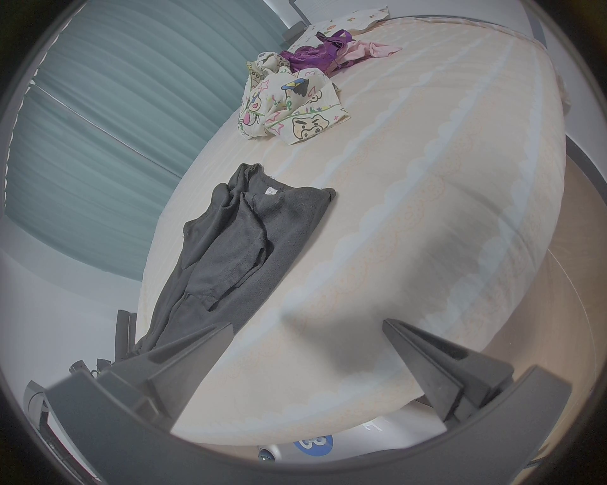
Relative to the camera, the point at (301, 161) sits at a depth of 19.2 cm.
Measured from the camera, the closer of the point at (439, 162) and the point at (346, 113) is the point at (439, 162).
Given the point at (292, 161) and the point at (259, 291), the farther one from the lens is the point at (292, 161).
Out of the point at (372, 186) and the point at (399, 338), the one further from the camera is the point at (372, 186).
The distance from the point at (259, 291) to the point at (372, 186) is 13.2 cm.
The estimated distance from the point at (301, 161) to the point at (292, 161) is 1.6 cm.
